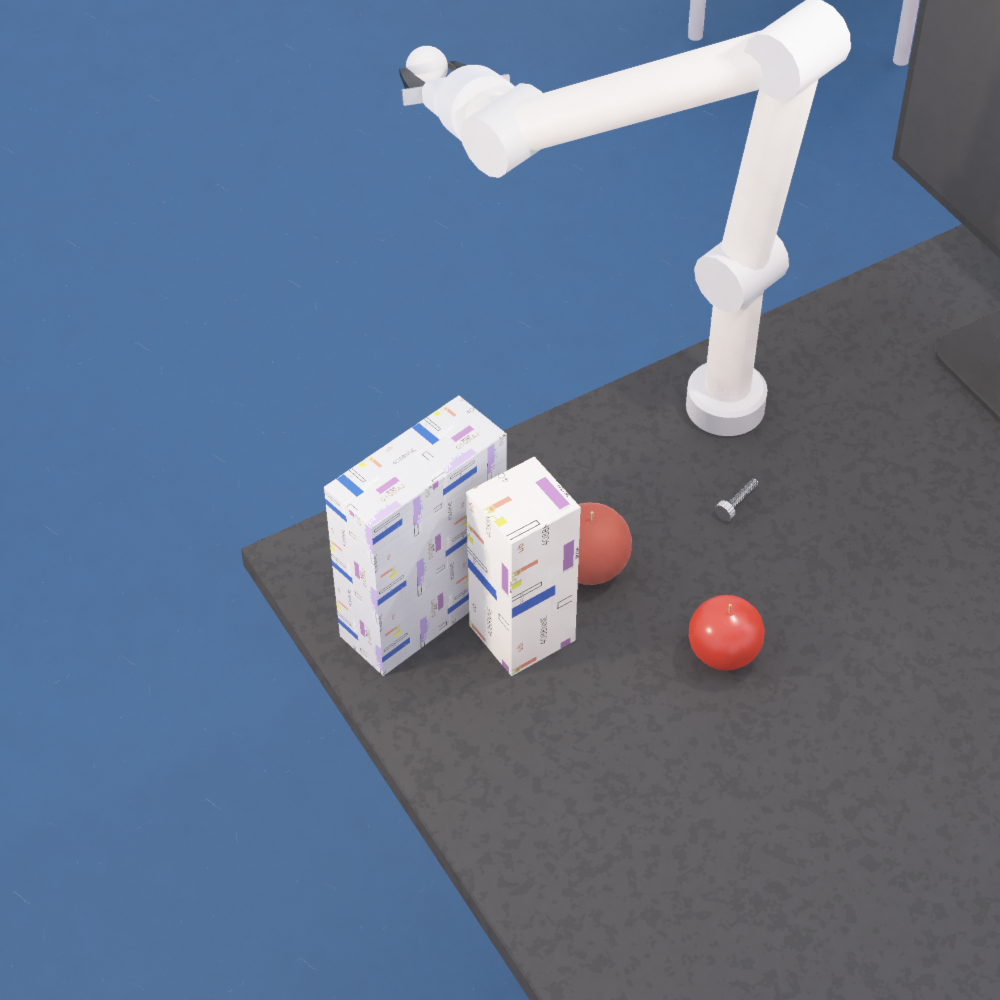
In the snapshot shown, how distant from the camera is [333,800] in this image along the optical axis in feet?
9.366

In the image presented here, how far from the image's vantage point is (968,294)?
86.85 inches

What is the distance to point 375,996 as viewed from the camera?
267.0cm

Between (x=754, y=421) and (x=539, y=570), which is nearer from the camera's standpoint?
(x=539, y=570)

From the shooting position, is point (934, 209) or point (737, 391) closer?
point (737, 391)

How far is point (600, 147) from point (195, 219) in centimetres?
72.1

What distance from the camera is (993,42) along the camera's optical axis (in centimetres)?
198.4

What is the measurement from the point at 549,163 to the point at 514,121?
6.109ft

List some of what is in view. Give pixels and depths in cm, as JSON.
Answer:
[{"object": "ball", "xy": [427, 63], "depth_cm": 212.5}]

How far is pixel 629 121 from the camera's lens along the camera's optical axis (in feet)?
5.916

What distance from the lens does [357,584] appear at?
71.83 inches

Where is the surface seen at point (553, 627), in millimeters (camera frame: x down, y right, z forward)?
(114, 48, 1882)

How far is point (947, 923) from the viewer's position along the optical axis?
1737mm

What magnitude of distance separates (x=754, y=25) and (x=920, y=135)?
1.848 metres

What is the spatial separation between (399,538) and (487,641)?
0.594 feet

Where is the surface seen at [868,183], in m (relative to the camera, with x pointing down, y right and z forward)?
(-0.549, 0.639, 3.644)

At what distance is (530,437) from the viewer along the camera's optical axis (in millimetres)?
2081

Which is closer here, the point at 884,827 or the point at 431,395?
the point at 884,827
